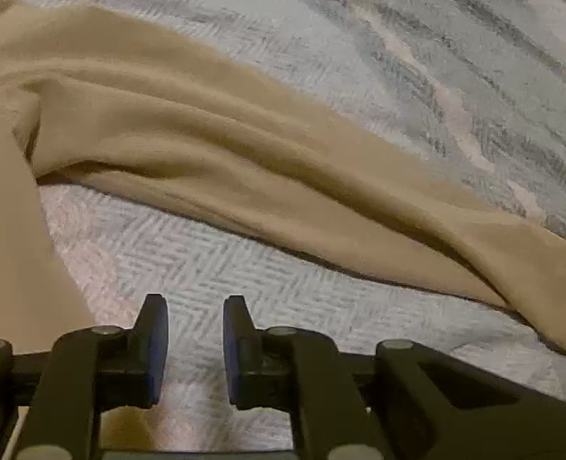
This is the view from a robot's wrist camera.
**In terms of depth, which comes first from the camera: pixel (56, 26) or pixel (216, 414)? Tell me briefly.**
Pixel (216, 414) is the nearer one.

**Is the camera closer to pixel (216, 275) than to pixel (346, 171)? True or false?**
True

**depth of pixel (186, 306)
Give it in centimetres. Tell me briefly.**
The depth is 21.6 centimetres.

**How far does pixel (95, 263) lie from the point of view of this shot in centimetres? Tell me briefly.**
The depth is 20.7 centimetres.

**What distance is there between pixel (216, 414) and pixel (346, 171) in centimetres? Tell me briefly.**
It comes to 13.3 centimetres.

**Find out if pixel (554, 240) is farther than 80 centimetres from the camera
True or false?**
False

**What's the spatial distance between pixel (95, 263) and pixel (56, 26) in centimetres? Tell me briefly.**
Just about 13.1 centimetres.

